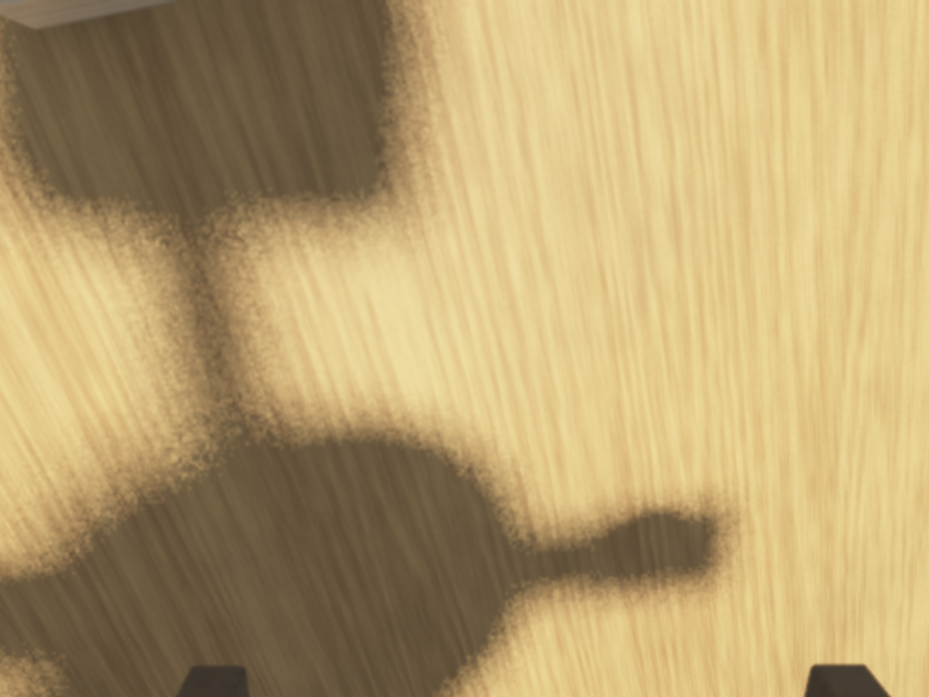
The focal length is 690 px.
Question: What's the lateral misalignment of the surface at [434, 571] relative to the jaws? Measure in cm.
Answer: left by 1.6 centimeters

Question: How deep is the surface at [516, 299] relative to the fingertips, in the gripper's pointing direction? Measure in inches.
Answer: 2.2 inches

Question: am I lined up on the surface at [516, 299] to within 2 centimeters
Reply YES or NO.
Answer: NO

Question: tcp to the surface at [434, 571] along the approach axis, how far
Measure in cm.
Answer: 5.3 centimeters

